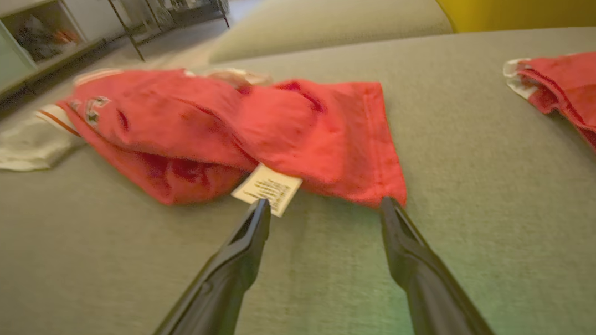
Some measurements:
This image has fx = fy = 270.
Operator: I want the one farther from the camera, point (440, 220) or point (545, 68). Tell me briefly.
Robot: For point (440, 220) versus point (545, 68), the deeper object is point (545, 68).
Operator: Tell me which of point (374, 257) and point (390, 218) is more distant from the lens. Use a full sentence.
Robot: Measured from the camera, the farther of point (374, 257) and point (390, 218) is point (374, 257).
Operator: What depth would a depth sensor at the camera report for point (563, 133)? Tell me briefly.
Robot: The camera's distance to point (563, 133) comes out to 16.5 cm.
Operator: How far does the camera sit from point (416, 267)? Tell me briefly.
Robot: The camera is separated from point (416, 267) by 7.2 cm.
